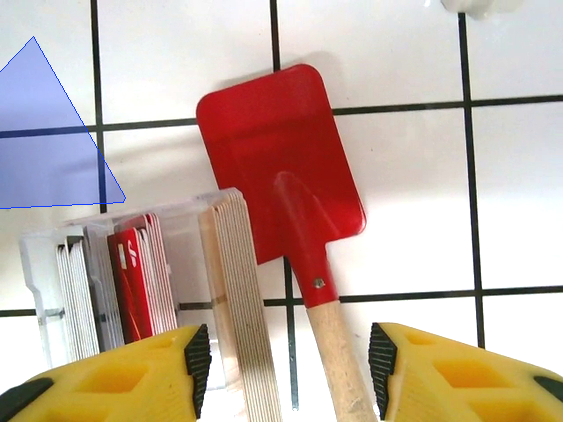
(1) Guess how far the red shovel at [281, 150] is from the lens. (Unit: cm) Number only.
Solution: 17.5
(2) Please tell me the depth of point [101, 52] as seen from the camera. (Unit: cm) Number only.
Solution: 19.1
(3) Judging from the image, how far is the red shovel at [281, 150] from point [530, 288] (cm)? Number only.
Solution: 14.9
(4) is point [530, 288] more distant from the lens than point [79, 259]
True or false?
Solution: True.
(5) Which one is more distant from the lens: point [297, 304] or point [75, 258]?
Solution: point [297, 304]
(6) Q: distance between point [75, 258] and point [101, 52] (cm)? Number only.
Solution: 12.3
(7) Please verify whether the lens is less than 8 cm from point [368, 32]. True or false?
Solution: False.
